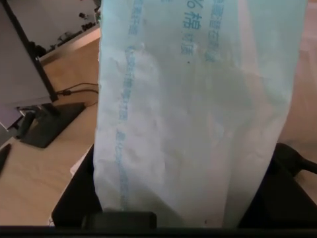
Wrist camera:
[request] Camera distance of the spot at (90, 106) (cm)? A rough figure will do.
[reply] 65 cm.
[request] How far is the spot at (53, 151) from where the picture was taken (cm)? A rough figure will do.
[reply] 54 cm.
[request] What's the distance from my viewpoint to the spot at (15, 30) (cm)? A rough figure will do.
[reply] 43 cm.
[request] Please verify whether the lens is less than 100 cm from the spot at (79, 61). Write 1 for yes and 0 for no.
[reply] 1
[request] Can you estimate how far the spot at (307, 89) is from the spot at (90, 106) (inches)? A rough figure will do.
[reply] 22 in.
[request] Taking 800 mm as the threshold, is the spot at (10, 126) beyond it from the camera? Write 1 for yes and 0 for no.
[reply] 1
